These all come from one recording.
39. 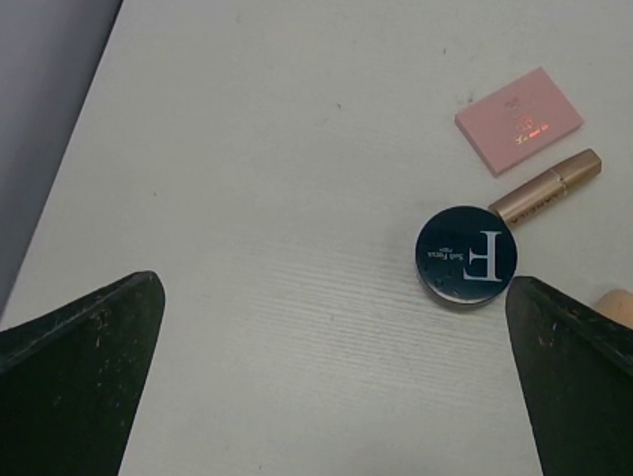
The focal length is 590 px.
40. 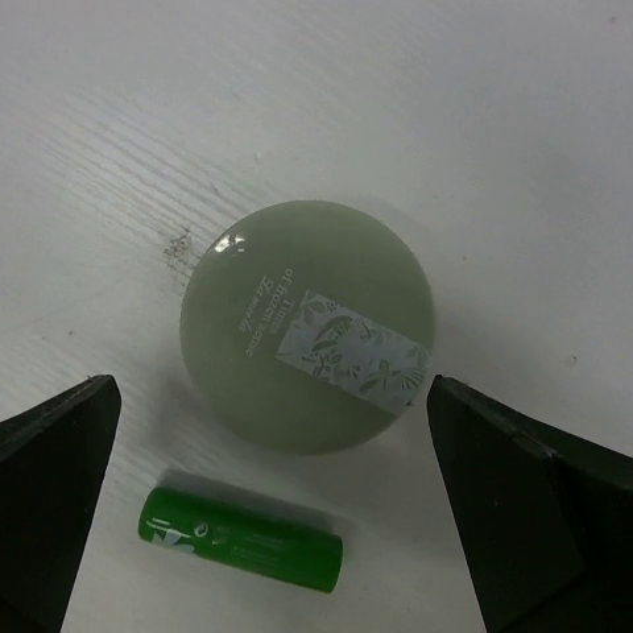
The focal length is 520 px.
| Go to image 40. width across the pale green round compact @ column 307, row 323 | 0.074 metres. |
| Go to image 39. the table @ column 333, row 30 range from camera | 0.449 metres. |
